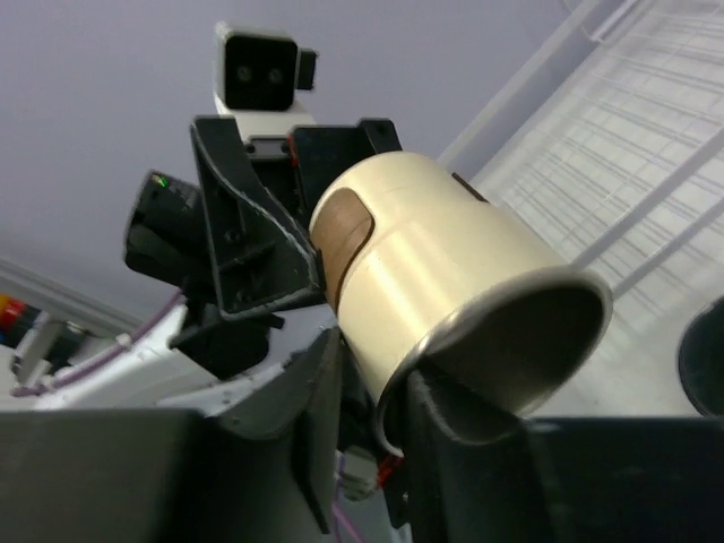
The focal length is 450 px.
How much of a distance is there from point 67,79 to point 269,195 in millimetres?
470

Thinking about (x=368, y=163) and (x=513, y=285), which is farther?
(x=368, y=163)

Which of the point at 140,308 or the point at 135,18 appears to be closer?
the point at 135,18

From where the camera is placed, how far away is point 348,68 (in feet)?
1.803

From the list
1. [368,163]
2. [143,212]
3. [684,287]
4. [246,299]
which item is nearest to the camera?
[368,163]

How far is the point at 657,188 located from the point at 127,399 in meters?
0.446

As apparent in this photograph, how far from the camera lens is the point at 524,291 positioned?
0.349ft

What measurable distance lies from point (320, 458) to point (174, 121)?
55.4cm

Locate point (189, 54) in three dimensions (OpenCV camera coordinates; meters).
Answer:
(-0.208, -0.256, 0.505)

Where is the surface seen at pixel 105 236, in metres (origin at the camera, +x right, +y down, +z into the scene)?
(-0.366, -0.057, 0.609)

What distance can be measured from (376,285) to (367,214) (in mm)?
24

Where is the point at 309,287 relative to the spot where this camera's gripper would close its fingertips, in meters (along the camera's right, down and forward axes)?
(-0.020, -0.015, 0.004)

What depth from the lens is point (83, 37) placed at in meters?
0.476

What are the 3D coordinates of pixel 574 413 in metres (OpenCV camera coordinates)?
(0.170, 0.113, 0.371)

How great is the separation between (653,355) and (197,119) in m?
0.359

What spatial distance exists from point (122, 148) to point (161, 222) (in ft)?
1.115

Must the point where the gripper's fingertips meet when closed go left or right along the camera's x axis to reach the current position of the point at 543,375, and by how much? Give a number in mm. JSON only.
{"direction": "right", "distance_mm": 60}

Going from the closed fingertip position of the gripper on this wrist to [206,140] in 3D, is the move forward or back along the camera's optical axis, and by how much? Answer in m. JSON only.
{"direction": "forward", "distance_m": 0.048}

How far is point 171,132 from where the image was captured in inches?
21.65

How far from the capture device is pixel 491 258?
0.110 metres

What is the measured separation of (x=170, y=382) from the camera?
38.3 centimetres

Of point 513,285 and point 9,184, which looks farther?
point 9,184

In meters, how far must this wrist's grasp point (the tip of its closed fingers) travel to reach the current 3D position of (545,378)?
0.063

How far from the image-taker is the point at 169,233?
290mm

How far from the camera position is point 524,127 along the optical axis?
620 millimetres

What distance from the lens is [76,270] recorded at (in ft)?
2.055

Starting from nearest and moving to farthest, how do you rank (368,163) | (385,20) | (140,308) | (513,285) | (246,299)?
(513,285), (368,163), (246,299), (385,20), (140,308)
